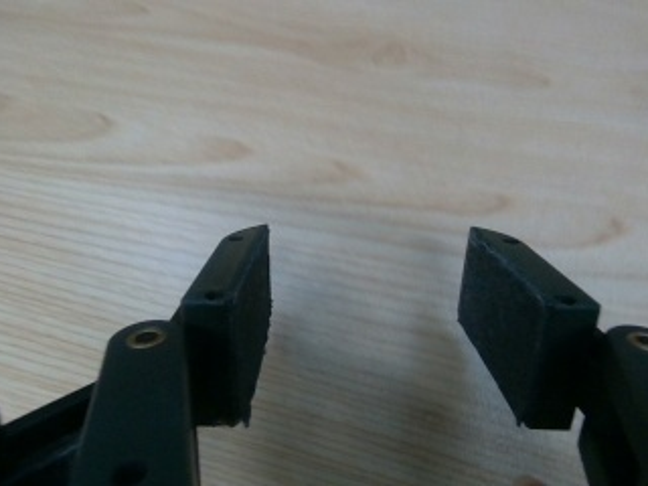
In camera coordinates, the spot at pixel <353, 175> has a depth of fourteen centimetres.
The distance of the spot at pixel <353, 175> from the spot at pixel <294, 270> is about four centimetres.
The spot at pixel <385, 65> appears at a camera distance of seventeen centimetres.
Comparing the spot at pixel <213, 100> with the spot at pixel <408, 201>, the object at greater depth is the spot at pixel <213, 100>.
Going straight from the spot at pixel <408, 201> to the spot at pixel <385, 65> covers six centimetres.
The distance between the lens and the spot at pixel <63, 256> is thirteen centimetres.
